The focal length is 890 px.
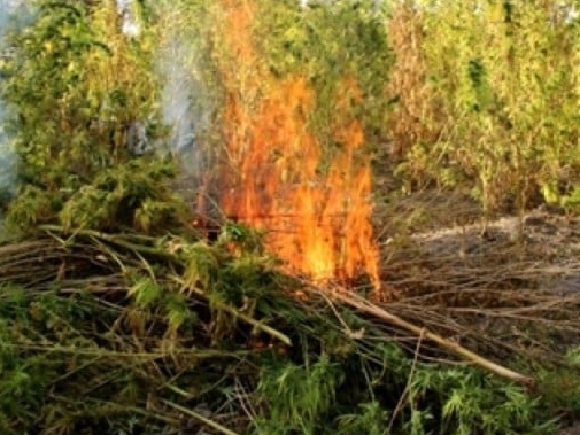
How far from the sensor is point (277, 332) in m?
3.26

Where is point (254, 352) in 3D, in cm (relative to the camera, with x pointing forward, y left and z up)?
(333, 13, -50)

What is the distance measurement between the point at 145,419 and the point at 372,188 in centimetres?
349

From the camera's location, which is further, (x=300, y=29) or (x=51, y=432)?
(x=300, y=29)

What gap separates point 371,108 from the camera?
15.4 feet

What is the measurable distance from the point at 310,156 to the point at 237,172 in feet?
1.30

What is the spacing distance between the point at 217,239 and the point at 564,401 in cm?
147

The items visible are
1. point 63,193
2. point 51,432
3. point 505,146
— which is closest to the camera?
point 51,432

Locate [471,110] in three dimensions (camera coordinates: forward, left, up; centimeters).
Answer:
(548, -112, 66)

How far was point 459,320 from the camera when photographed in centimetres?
393

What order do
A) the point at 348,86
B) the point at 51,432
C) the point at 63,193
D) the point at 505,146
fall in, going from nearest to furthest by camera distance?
the point at 51,432
the point at 63,193
the point at 348,86
the point at 505,146

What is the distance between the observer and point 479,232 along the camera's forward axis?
5.61 metres

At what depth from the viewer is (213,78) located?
571 centimetres

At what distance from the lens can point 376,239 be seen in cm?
442

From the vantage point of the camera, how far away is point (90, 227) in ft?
11.9

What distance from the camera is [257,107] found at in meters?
5.49

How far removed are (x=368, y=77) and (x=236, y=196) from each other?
0.95 m

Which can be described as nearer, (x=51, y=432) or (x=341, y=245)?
(x=51, y=432)

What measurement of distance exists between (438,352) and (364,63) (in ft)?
5.81

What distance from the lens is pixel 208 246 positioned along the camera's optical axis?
3446 millimetres

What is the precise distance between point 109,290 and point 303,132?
162cm

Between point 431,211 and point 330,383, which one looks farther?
point 431,211

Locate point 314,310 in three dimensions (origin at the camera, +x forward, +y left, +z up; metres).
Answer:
(3.50, -0.09, -0.36)
